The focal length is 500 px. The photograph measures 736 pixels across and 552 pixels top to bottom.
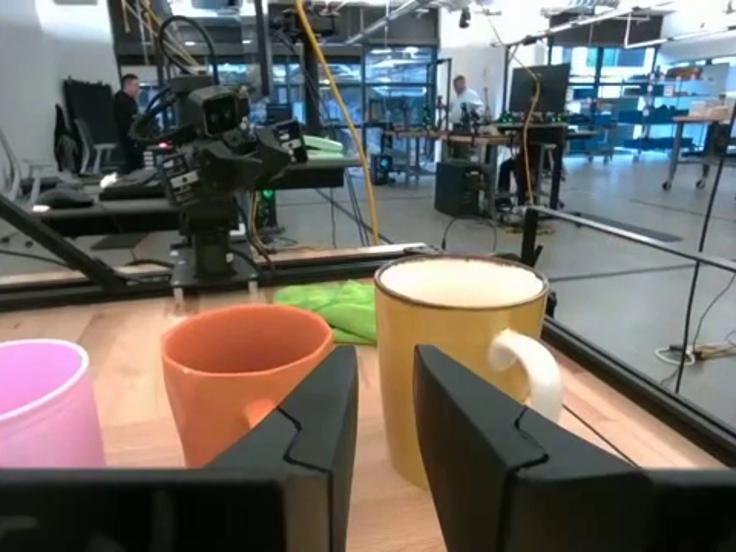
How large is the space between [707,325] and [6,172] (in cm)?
612.2

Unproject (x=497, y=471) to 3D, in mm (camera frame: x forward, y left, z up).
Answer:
(67, -17, -26)

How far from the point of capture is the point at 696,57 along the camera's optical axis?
4891 mm

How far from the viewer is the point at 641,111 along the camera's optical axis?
5.14m

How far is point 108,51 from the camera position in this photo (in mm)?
5077

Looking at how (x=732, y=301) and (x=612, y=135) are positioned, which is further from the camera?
(x=612, y=135)

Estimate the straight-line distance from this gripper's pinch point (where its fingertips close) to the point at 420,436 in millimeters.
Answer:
16

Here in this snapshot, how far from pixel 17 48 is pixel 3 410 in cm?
615.9

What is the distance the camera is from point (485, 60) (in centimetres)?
530.9

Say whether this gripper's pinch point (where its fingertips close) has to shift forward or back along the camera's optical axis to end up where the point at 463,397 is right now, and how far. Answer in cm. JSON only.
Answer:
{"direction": "back", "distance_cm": 2.8}

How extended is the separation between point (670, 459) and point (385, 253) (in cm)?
58.2

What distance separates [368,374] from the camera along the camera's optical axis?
51.5 centimetres

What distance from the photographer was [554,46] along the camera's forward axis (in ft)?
17.03

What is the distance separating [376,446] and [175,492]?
1.004 ft

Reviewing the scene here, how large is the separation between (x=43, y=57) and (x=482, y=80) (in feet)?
15.12

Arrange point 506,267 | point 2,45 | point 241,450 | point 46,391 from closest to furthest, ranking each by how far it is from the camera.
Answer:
point 241,450
point 46,391
point 506,267
point 2,45

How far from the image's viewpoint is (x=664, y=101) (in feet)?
16.81

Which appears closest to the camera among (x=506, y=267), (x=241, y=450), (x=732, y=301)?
(x=241, y=450)

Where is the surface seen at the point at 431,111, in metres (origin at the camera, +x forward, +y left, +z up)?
(5.143, -0.650, 1.693)

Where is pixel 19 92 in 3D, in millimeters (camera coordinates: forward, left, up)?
(4905, 3581, 1882)

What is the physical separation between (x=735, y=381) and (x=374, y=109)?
4.13 m

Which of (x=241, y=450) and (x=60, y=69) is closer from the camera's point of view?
(x=241, y=450)

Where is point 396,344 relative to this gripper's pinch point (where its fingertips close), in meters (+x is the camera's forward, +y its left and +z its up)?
(0.162, -0.010, -0.018)

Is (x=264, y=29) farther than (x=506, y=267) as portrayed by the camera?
Yes

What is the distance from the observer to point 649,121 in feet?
16.88

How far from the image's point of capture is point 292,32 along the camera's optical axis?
1.32 m

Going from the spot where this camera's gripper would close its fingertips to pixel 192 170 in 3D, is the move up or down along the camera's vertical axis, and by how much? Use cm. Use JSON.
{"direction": "up", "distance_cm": 13.7}
